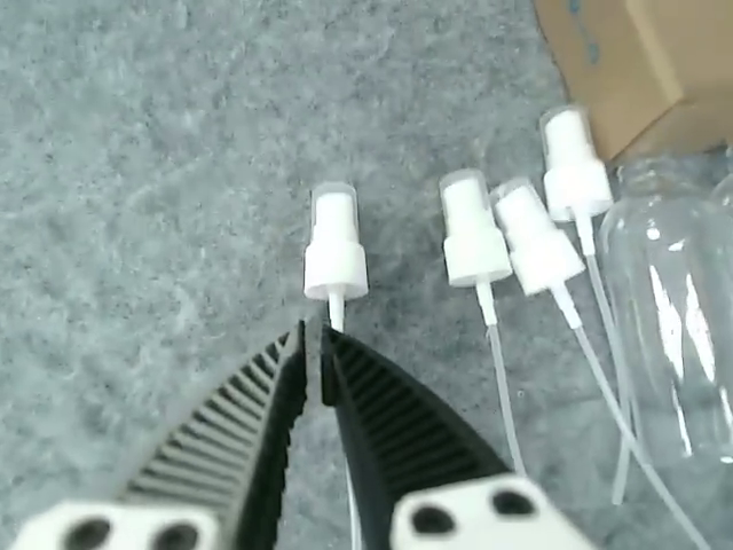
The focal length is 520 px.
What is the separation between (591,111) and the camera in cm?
19.7

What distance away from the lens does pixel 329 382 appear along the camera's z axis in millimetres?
124

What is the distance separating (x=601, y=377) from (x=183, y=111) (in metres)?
0.19

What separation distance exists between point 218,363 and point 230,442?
3.74 inches

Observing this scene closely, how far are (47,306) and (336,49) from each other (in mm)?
149

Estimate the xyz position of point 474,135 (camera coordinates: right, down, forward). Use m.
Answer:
(0.043, -0.057, 0.204)

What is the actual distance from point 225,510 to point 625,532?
148 millimetres

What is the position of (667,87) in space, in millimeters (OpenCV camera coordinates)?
(92, -59, 159)

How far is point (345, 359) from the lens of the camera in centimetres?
12.2

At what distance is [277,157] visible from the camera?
203 mm

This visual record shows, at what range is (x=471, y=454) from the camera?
0.294 ft

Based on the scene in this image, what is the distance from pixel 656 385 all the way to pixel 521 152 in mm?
98

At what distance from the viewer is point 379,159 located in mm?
202

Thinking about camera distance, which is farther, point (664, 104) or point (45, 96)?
point (45, 96)

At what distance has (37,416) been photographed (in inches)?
7.10

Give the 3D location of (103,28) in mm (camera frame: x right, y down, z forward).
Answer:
(-110, -105, 218)

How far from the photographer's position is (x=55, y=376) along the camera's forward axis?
0.601 feet

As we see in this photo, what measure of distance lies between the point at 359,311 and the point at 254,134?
3.25 inches

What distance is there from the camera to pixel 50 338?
0.613 feet
